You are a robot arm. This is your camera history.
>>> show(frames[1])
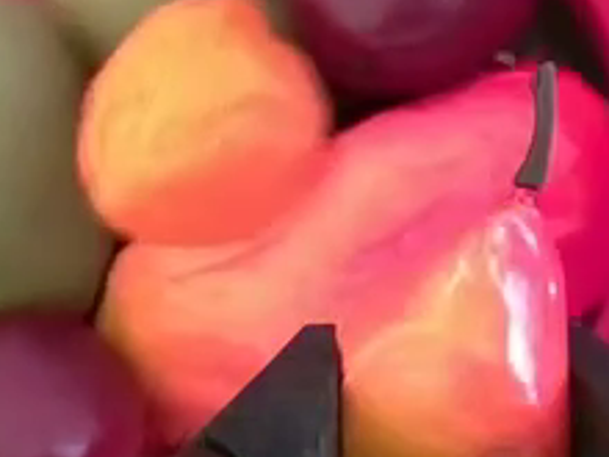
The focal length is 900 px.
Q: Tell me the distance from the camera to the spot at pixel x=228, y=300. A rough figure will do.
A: The picture puts the spot at pixel x=228, y=300 at a depth of 7 in.
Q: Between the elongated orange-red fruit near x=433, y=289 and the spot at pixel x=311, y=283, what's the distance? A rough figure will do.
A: The elongated orange-red fruit near x=433, y=289 and the spot at pixel x=311, y=283 sit about 3 in from each other.
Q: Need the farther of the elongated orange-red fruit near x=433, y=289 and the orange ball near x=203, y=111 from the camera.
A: Ranking the elongated orange-red fruit near x=433, y=289 and the orange ball near x=203, y=111 by depth, the farther comes out as the orange ball.
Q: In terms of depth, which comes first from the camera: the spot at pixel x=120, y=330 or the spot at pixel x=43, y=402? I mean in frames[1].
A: Between the spot at pixel x=120, y=330 and the spot at pixel x=43, y=402, the one more in the foreground is the spot at pixel x=43, y=402.
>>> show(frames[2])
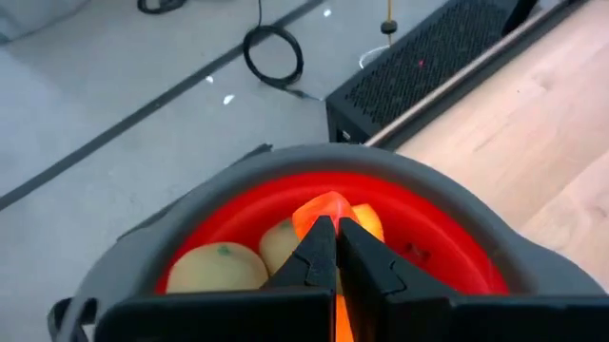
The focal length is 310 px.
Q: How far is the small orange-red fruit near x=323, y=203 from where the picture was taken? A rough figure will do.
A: Measured from the camera, the small orange-red fruit near x=323, y=203 is 5 in away.
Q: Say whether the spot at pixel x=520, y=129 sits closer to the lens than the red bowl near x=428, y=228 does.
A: no
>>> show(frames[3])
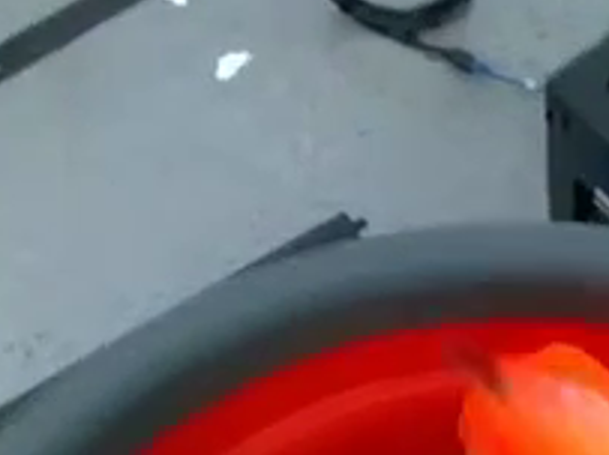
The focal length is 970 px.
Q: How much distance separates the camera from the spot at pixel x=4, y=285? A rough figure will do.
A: From the viewpoint of this photo, the spot at pixel x=4, y=285 is 59 in away.
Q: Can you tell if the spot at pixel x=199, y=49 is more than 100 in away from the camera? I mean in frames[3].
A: no
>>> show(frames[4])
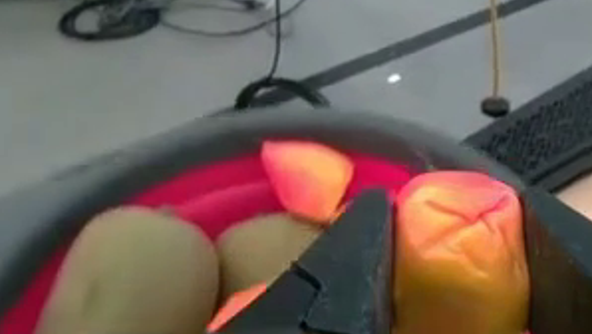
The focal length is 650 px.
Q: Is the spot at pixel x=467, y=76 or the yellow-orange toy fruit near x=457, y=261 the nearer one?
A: For the spot at pixel x=467, y=76 versus the yellow-orange toy fruit near x=457, y=261, closer to the camera is the yellow-orange toy fruit near x=457, y=261.
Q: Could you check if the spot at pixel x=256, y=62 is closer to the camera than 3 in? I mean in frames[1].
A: no
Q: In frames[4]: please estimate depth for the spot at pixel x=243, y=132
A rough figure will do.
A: Looking through the camera, the spot at pixel x=243, y=132 is about 10 in away.
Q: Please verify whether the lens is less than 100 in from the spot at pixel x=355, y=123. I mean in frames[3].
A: yes
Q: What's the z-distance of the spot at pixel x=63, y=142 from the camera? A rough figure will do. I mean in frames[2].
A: The camera sees the spot at pixel x=63, y=142 at a depth of 61 in.
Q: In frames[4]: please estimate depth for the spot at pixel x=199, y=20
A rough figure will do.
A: The spot at pixel x=199, y=20 lies at roughly 91 in from the camera.
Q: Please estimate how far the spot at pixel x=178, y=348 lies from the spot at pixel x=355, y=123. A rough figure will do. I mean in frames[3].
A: Straight-line distance, the spot at pixel x=178, y=348 to the spot at pixel x=355, y=123: 53 in.
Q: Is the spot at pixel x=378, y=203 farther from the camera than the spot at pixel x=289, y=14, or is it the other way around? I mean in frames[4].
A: Of the spot at pixel x=378, y=203 and the spot at pixel x=289, y=14, the one sitting further away is the spot at pixel x=289, y=14.
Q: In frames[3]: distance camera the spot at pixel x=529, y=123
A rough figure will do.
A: The range from the camera to the spot at pixel x=529, y=123 is 55 in.
